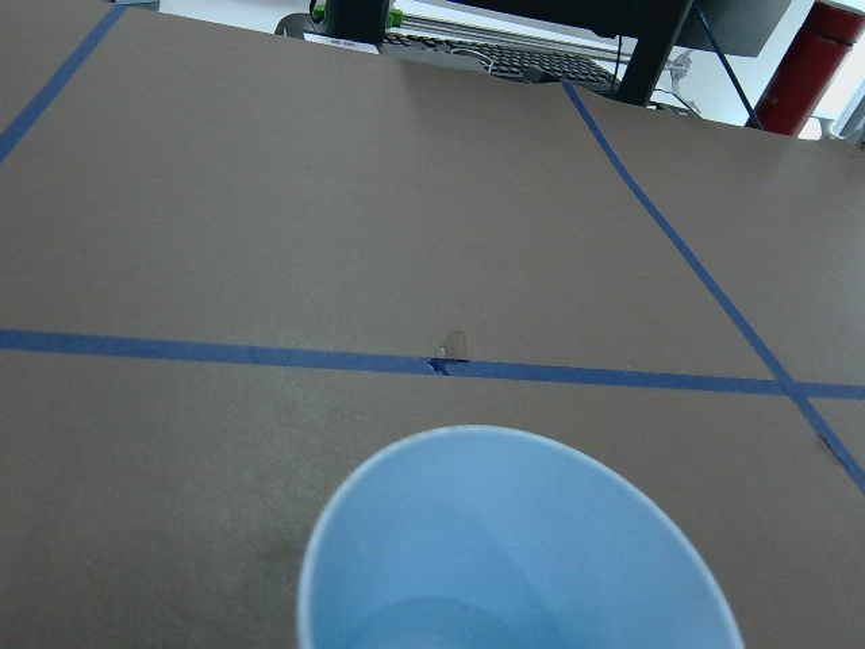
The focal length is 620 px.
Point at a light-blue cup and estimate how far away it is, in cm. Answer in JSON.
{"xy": [473, 537], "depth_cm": 15.3}
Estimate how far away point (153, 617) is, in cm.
16.7
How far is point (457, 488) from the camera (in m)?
0.142
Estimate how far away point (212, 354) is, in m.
0.243
